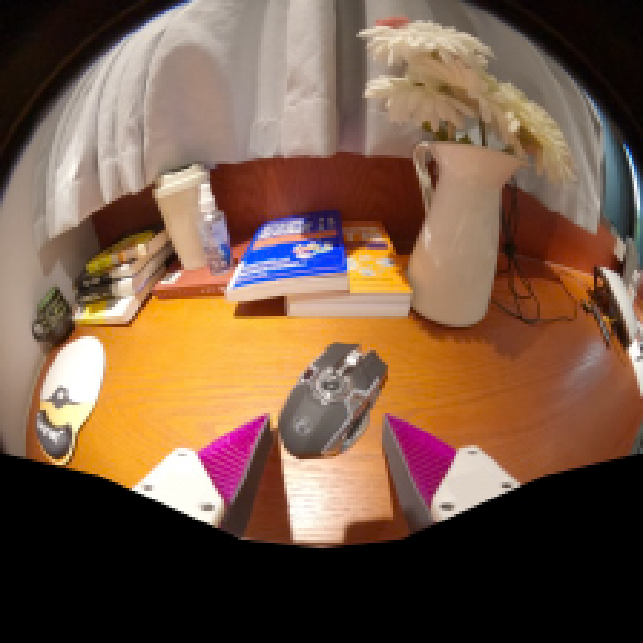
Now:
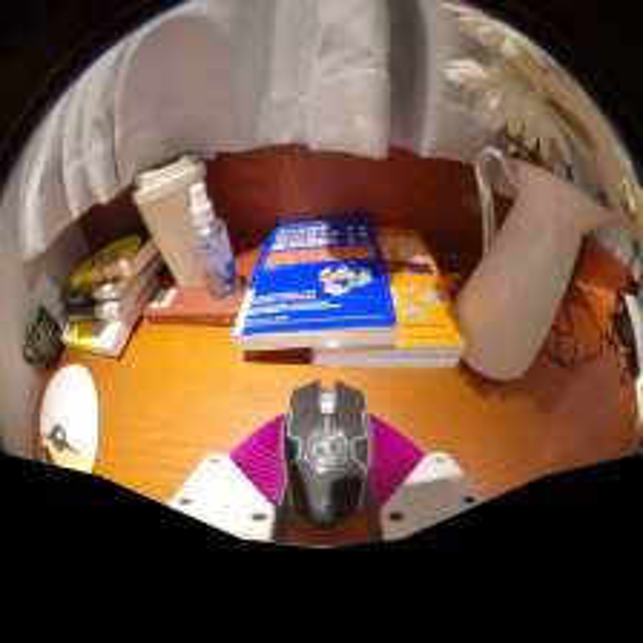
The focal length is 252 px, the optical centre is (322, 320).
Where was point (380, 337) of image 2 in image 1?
[336, 282]
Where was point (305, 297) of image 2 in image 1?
[282, 261]
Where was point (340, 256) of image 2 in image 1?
[310, 237]
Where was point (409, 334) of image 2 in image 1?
[362, 285]
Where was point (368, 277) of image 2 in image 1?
[330, 246]
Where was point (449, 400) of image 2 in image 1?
[403, 339]
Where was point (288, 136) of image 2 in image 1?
[271, 151]
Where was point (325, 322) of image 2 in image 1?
[295, 274]
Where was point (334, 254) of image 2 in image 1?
[306, 236]
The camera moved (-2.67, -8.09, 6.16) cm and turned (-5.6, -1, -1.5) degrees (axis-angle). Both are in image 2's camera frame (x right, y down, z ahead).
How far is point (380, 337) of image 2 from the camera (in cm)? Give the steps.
Same point in image 1: (336, 282)
Lens distortion: small
With the camera's turn undone = (336, 282) rotated by (5.6, 1, 1.5) degrees = (342, 257)
Parallax in y = 257 - 337 = -80 px
Pixels from centre = 257 - 320 = -63 px
Depth = (focal length * move down - pixels from centre * move ahead) / parallax = (252 * (-8.09) - (-63) * 6.16) / (-80) = (-2038.68 - (-388.08)) / (-80) = -1650.6 / (-80) = 20.6 cm
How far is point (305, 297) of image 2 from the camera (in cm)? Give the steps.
Same point in image 1: (282, 261)
Lens distortion: small
With the camera's turn undone = (282, 261) rotated by (5.6, 1, 1.5) degrees = (287, 234)
Parallax in y = 234 - 297 = -63 px
Pixels from centre = 234 - 320 = -86 px
Depth = (focal length * move down - pixels from centre * move ahead) / parallax = (252 * (-8.09) - (-86) * 6.16) / (-63) = (-2038.68 - (-529.76)) / (-63) = -1508.92 / (-63) = 24.0 cm
